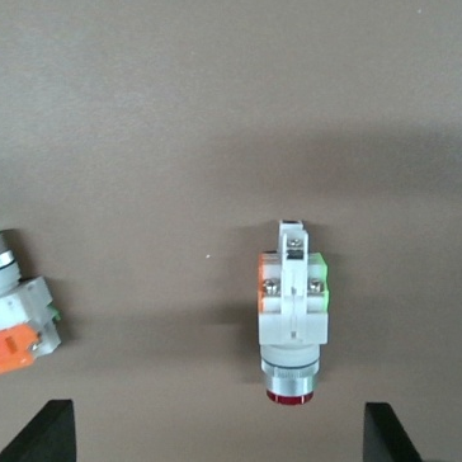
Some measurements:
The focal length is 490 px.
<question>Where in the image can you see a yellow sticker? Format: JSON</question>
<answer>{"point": null}</answer>
<question>Give the pixel coordinates of a red button. Format: JSON</question>
<answer>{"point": [292, 315]}</answer>
<question>Is the orange block seen at (1, 349) less than 0.059 meters from the gripper's fingertips? Format: JSON</question>
<answer>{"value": false}</answer>
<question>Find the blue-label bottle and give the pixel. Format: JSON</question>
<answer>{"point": null}</answer>
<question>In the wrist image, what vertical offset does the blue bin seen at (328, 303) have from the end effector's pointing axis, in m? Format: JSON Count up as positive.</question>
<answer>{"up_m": null}</answer>
